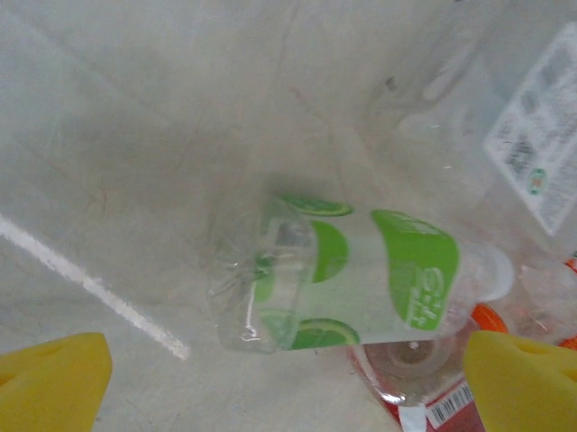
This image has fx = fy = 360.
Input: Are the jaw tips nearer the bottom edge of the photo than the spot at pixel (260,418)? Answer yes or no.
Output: No
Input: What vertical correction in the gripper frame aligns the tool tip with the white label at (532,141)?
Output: 3.5 centimeters up
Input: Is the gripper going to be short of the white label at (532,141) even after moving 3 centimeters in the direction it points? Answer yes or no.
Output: Yes
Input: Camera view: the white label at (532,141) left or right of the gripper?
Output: right
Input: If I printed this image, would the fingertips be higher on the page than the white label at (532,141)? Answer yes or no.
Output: No
